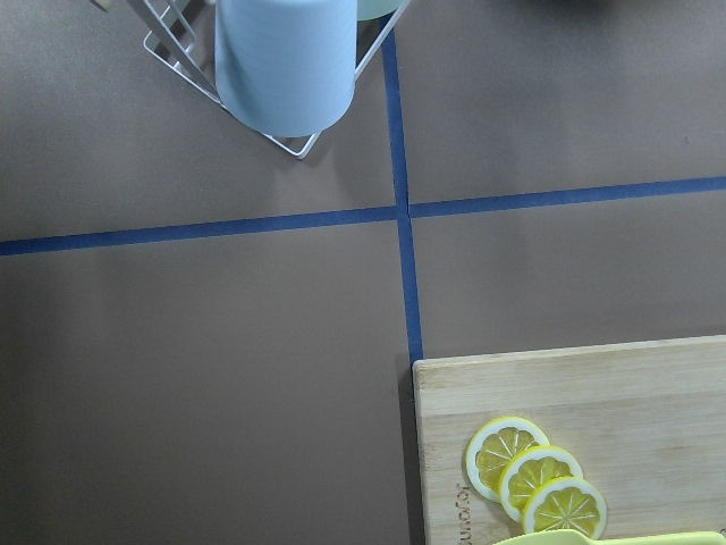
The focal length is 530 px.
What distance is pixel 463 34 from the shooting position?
375mm

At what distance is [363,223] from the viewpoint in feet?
1.238

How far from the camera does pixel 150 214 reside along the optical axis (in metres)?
0.376

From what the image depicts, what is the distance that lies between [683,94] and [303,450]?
14.69 inches

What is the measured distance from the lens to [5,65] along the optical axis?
1.226 feet

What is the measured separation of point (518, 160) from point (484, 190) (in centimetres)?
3.2

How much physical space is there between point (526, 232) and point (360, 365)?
15.3 cm

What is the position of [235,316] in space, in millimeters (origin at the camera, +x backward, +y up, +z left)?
(-378, -29, 92)

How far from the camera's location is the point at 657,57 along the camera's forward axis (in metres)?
0.376

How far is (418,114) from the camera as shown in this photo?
0.376 metres

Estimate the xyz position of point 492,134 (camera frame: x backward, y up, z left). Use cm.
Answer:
(-37.7, 10.1, -9.2)

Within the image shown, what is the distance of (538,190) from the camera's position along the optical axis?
1.239ft

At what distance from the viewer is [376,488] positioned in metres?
0.380

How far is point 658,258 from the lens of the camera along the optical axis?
37.9 centimetres

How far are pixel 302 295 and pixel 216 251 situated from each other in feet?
0.227

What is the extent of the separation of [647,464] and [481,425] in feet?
0.391

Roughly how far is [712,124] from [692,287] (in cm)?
11.8

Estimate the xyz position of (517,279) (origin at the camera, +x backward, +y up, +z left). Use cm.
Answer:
(-37.8, -0.3, -11.1)
